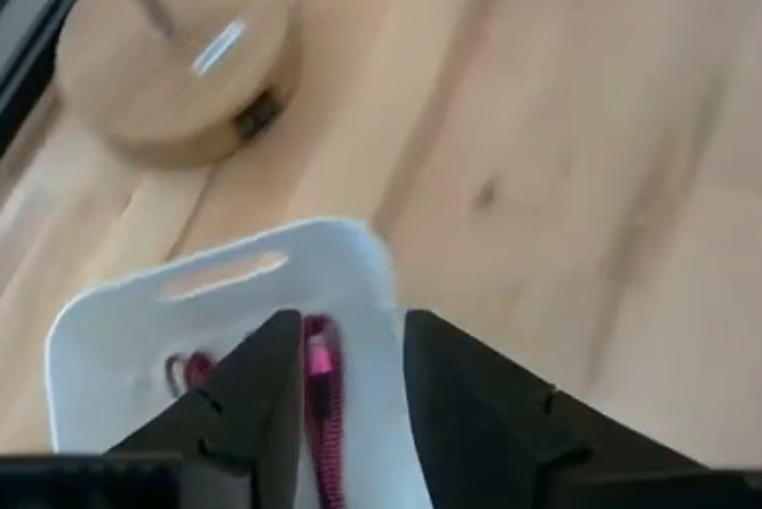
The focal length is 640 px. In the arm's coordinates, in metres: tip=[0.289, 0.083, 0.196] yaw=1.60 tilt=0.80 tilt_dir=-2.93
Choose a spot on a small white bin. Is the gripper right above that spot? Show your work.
Small white bin: pixel (128, 323)
Going straight down, the gripper lands at: (399, 447)
Offset right in the picture ≈ -0.110 m
Offset up in the picture ≈ 0.047 m
Picture right, in the arm's axes = (cos(yaw), sin(yaw)) = (cos(1.60), sin(1.60)) = (-0.029, 1.000)
Picture up, in the arm's axes = (-sin(yaw), cos(yaw)) = (-1.000, -0.029)
Move = offset right × picture right + offset up × picture up = -0.110 × (-0.029, 1.000) + 0.047 × (-1.000, -0.029) = (-0.044, -0.111) m
Target = tip + move = (0.289, 0.083) + (-0.044, -0.111) = (0.245, -0.028) m
Distance to move = √((-0.044)² + (-0.111)²) = 0.119 m
Lined up (within 0.02 m)? 0.119 ≥ 0.02, so no
